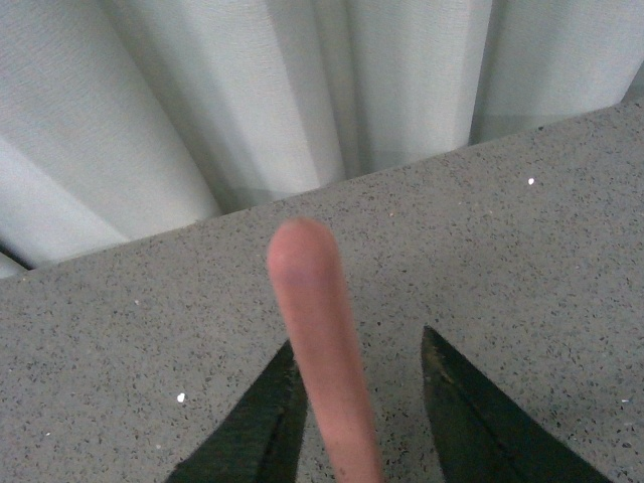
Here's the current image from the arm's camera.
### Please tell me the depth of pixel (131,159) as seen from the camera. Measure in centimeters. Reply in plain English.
In this image, the depth of pixel (131,159) is roughly 26.0 centimeters.

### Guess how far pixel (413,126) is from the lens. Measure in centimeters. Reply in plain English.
Pixel (413,126) sits 30.9 centimeters from the camera.

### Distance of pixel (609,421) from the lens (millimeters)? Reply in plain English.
The z-distance from the camera to pixel (609,421) is 205 millimeters.

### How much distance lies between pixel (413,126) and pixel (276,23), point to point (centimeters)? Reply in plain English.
Measured point to point, pixel (413,126) and pixel (276,23) are 14.1 centimeters apart.

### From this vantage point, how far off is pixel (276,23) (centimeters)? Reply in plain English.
The camera is separated from pixel (276,23) by 20.7 centimeters.

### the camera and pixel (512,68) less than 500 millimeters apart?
Yes.

